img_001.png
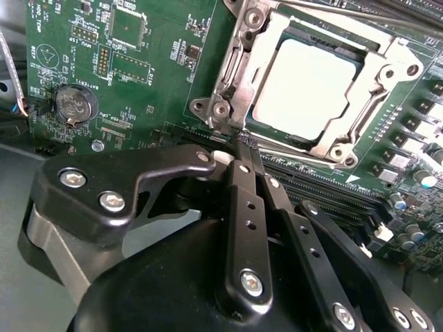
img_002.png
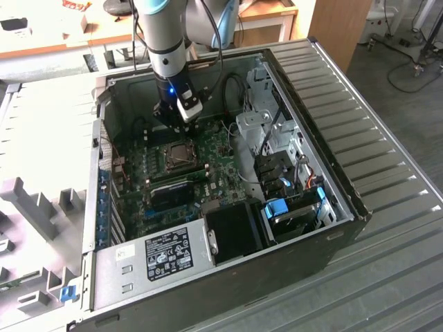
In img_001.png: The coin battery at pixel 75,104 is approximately 24 millimetres in width.
